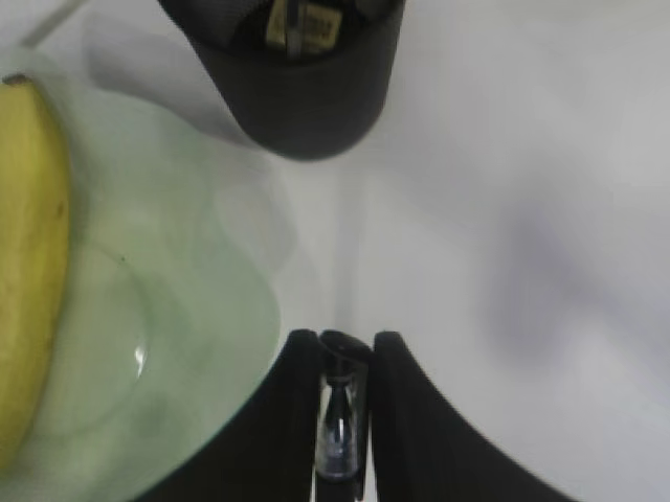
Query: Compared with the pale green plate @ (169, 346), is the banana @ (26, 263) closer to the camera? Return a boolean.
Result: True
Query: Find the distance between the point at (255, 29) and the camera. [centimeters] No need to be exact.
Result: 24 centimeters.
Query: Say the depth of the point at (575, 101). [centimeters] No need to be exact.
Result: 25 centimeters.
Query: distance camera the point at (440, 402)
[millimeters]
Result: 87 millimeters.
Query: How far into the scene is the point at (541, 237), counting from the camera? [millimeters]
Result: 243 millimeters.
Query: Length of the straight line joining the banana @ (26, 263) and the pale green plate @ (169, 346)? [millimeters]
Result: 69 millimeters.
